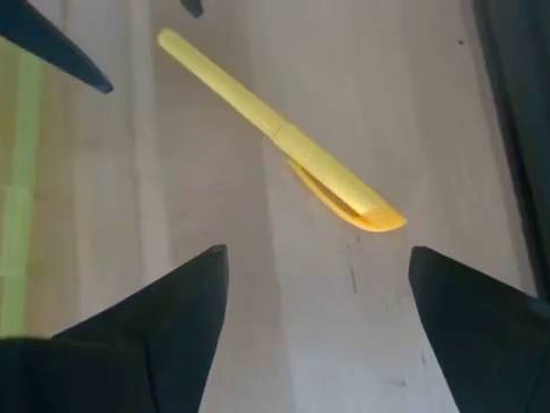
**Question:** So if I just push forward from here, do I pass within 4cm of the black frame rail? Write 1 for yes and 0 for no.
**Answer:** 0

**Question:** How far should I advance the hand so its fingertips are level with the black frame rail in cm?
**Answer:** Measured along the approach axis, the fingertips are short of the black frame rail by 4cm.

